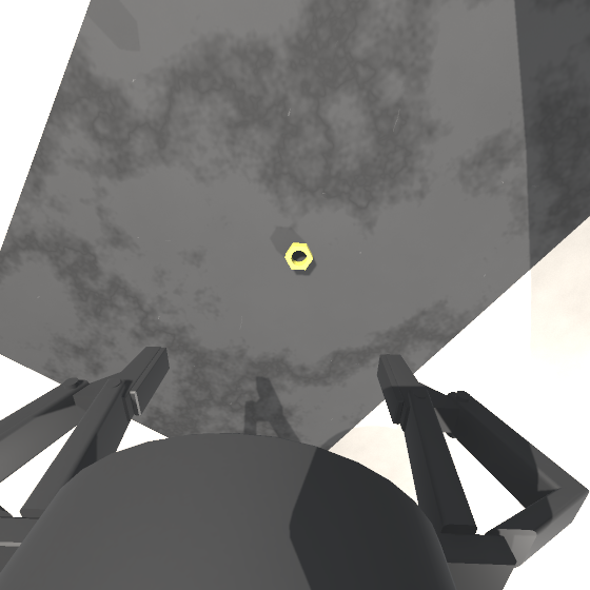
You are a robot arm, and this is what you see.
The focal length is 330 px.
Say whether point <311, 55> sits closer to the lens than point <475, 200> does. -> yes
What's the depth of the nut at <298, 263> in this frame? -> around 0.223 m
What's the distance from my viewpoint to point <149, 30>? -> around 0.175 m
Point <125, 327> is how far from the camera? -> around 0.252 m
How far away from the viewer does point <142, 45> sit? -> around 0.178 m
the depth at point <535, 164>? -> around 0.198 m
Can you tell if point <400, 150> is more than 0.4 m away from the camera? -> no
